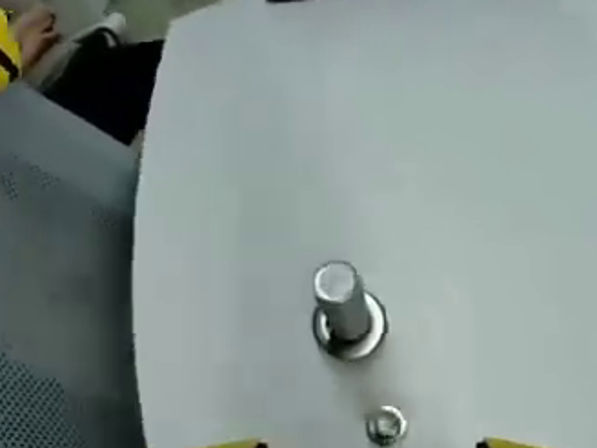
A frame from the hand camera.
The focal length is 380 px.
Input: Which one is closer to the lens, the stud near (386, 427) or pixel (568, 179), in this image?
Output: The stud near (386, 427)
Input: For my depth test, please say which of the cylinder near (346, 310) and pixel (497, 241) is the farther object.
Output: Pixel (497, 241)
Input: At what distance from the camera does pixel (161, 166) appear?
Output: 301 millimeters
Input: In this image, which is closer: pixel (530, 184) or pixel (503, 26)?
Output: Pixel (530, 184)
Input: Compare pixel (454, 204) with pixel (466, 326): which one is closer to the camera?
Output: Pixel (466, 326)
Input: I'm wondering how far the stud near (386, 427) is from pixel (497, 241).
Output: 125 millimeters
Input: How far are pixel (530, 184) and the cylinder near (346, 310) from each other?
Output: 164 millimeters
